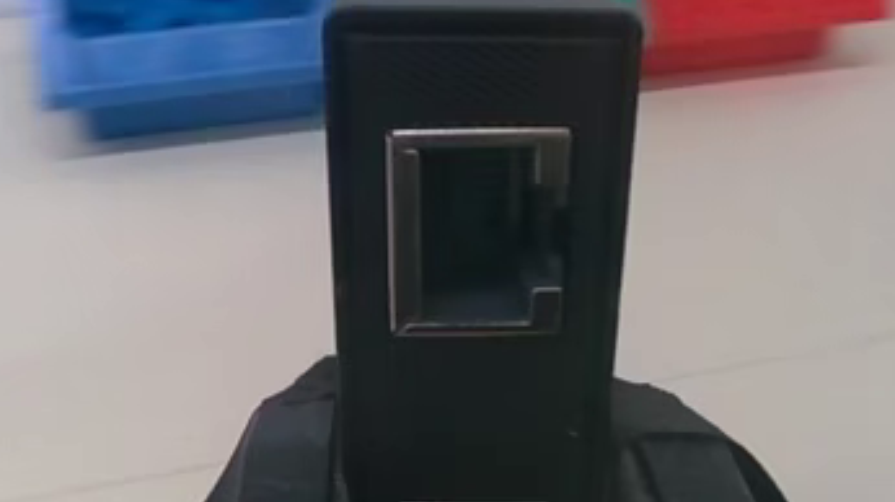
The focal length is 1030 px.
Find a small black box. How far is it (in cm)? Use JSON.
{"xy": [485, 60], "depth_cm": 6.8}
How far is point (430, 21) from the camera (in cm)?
6.7
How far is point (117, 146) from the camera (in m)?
0.40
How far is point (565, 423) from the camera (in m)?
0.07
